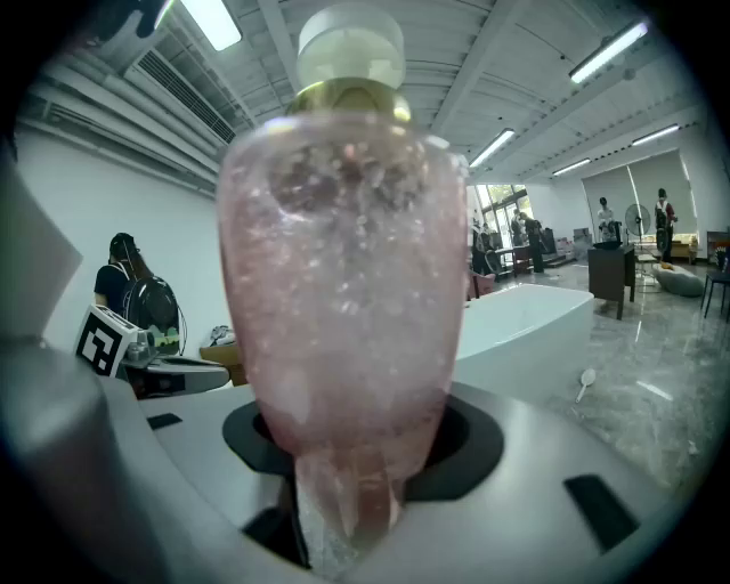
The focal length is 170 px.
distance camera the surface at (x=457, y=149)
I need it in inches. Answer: 102 inches from the camera.
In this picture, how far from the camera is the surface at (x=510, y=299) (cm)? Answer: Depth: 126 centimeters.
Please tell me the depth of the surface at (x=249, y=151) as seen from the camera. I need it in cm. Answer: It's about 5 centimeters away.
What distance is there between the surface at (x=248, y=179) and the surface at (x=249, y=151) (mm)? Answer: Roughly 16 millimeters.
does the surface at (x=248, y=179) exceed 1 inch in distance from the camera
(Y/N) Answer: Y.
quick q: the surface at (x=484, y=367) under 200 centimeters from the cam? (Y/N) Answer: Y.
